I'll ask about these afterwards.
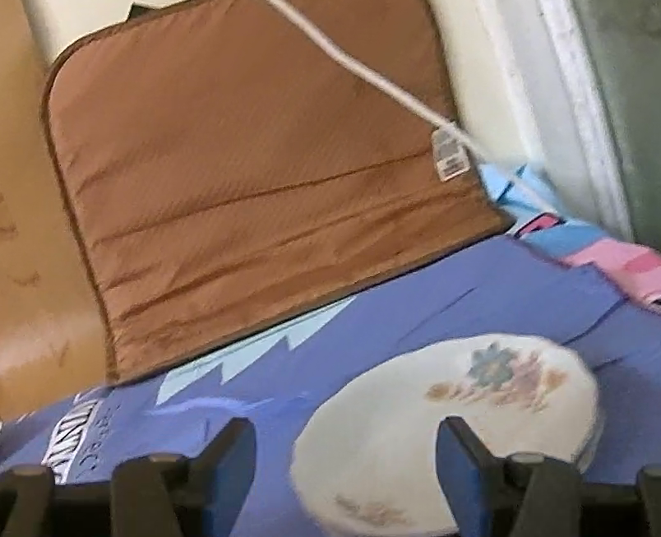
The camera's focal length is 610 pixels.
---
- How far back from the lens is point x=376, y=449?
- Maybe 0.230 m.
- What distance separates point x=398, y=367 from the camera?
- 0.261 m.
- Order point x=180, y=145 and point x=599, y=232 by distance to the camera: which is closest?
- Point x=599, y=232.
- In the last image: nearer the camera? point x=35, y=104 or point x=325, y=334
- Point x=325, y=334 is the nearer one.
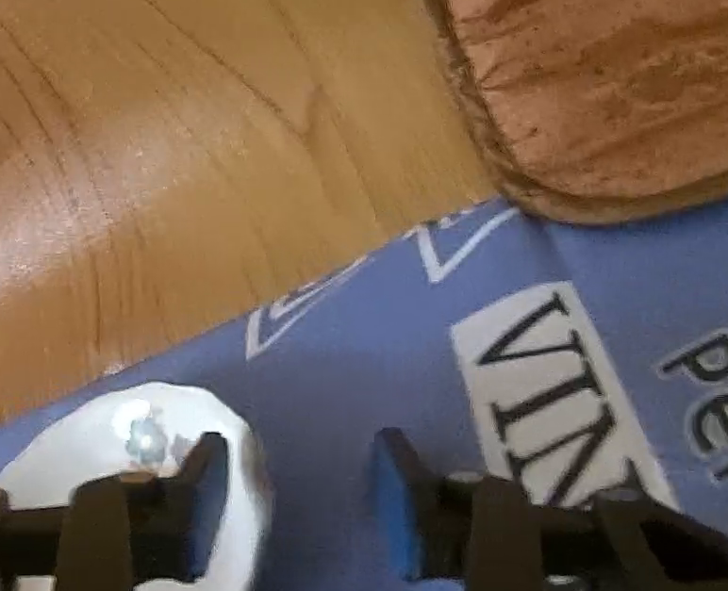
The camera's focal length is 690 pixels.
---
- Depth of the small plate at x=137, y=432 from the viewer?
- I'd estimate 0.171 m.
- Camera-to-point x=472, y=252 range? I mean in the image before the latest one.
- Looks like 0.447 m.
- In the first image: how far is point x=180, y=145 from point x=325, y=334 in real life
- About 0.229 m, straight-line.
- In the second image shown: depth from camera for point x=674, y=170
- Point x=674, y=170 sits about 0.175 m away.
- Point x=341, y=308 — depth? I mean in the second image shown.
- Point x=341, y=308 sits about 0.202 m away.
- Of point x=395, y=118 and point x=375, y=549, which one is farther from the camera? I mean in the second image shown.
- Point x=395, y=118 is the farther one.
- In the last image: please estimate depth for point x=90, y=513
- That's 0.080 m.
